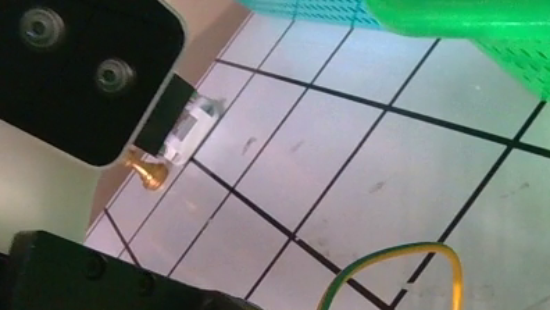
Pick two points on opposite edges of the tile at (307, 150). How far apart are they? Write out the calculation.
True size ~ 9.3 cm
Opposite edges: (265, 209), (345, 100)
Size in pixels = sqrt((345 - 265)**2 + (209 - 100)**2) = 135 px
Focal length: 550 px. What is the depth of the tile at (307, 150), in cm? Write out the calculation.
Distance from the camera = focal length * true size / size in pixels = 550 * 9.3 / 135 = 37.9 cm
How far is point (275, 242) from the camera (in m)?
0.353
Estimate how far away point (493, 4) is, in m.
0.165
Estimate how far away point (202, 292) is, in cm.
15.6
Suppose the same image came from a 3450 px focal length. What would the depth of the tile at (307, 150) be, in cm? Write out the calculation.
Distance from the camera = focal length * true size / size in pixels = 3450 * 9.3 / 135 = 237.7 cm
